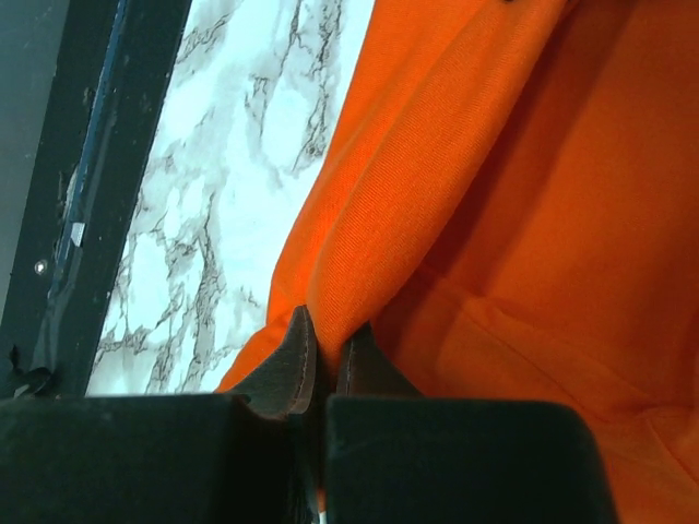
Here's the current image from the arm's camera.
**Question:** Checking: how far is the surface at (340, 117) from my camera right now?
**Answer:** 16.7cm

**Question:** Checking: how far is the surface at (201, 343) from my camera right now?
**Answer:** 21.9cm

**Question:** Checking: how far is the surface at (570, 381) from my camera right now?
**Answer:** 12.6cm

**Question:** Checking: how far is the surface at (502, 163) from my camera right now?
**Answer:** 13.6cm

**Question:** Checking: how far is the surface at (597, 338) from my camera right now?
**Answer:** 12.6cm

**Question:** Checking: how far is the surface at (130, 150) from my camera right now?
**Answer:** 25.5cm

